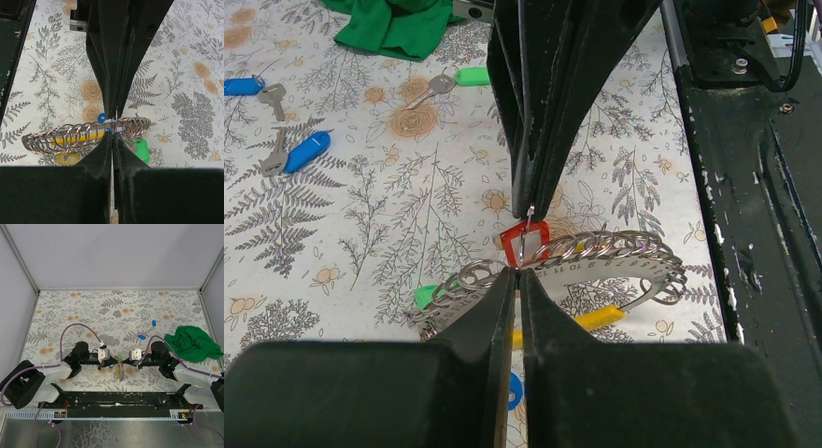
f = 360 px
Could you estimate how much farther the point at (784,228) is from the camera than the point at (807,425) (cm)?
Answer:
5.5 cm
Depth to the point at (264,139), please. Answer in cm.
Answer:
32.2 cm
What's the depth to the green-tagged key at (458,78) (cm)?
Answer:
33.9 cm
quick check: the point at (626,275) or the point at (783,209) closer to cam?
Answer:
the point at (626,275)
